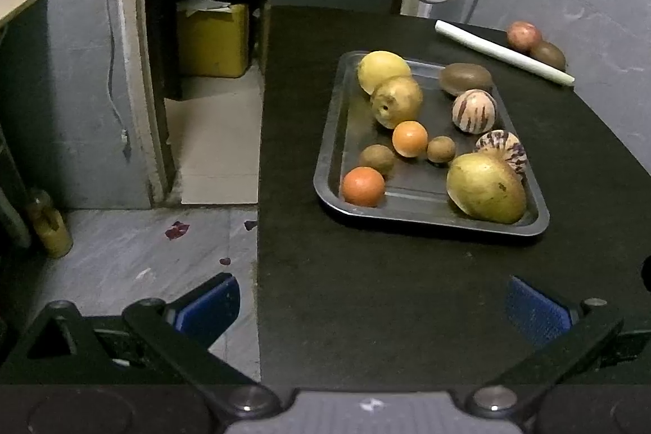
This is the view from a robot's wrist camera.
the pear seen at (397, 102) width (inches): 2.1
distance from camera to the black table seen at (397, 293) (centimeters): 28.4
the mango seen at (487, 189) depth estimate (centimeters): 32.0
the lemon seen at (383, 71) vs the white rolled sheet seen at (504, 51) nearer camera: lemon
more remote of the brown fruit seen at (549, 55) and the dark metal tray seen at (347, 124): brown fruit
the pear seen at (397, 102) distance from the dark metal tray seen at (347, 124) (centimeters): 6.5
